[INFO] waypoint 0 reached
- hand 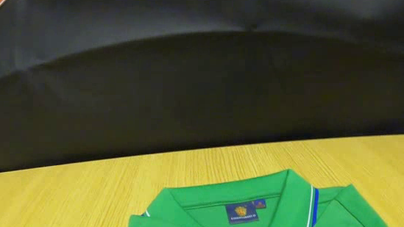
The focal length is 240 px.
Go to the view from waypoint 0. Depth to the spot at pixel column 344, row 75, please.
It's 0.294 m away.

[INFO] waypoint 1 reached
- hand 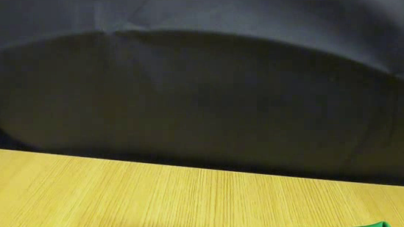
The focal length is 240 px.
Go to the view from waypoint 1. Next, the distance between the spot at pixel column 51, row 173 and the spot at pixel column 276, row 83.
Somewhere around 0.270 m.

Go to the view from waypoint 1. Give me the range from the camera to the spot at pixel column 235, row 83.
The depth is 0.232 m.

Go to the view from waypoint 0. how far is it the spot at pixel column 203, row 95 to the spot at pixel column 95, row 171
That's roughly 0.180 m.

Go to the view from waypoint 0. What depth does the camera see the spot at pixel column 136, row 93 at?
Estimated at 0.289 m.

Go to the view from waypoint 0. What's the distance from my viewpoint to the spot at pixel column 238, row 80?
Somewhere near 0.291 m.

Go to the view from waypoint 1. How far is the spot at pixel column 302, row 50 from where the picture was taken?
Roughly 0.208 m from the viewpoint.

